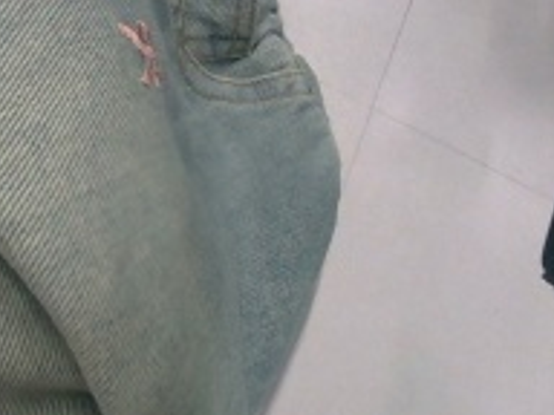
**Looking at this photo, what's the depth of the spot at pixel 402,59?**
Approx. 0.31 m

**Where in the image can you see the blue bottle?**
Not in the image

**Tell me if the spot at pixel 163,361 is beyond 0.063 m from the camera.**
Yes

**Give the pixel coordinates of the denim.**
88,148

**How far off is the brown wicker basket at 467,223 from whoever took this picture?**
Brown wicker basket not visible

